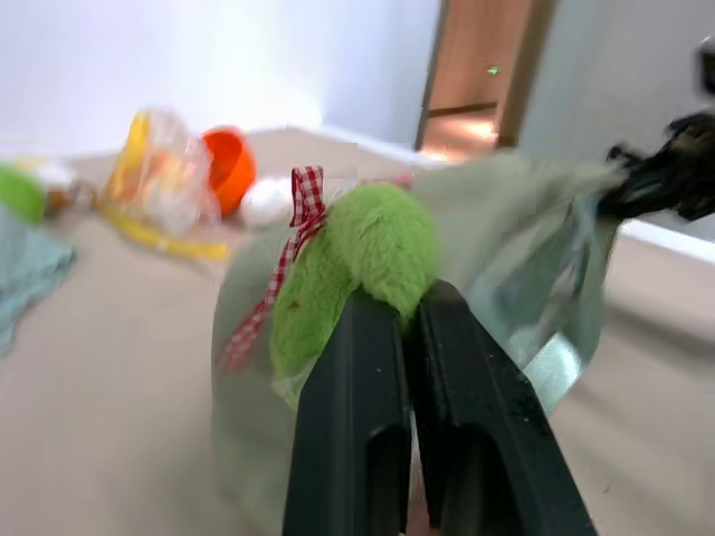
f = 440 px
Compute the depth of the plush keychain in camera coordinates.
About 8.7 cm.

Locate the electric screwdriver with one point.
I don't see the electric screwdriver anywhere in the frame.

